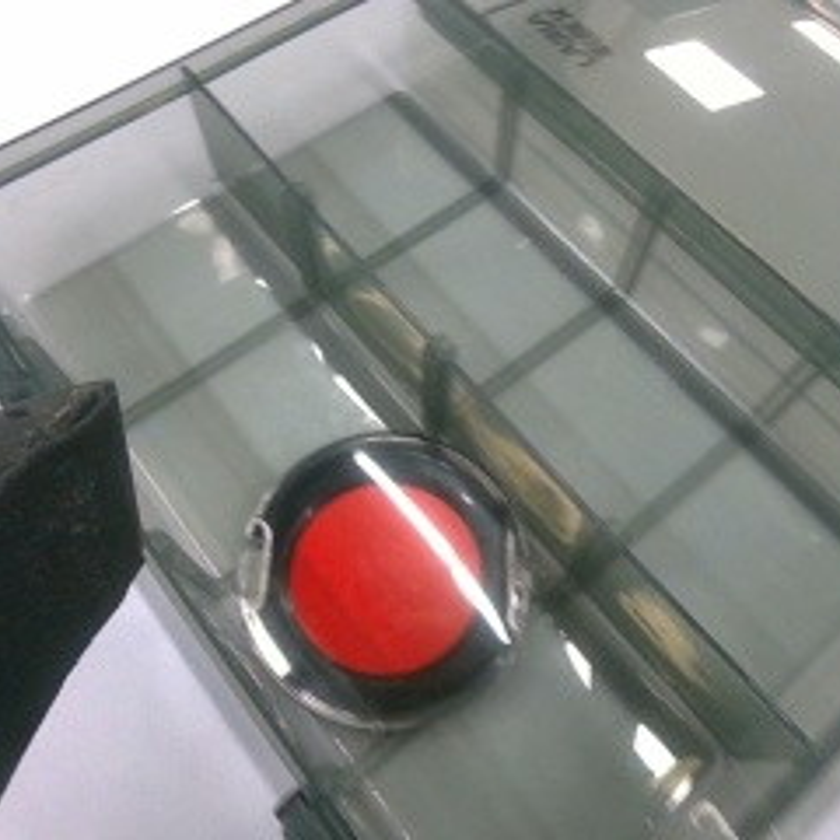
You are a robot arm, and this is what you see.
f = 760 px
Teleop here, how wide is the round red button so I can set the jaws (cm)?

roughly 3.4 centimetres

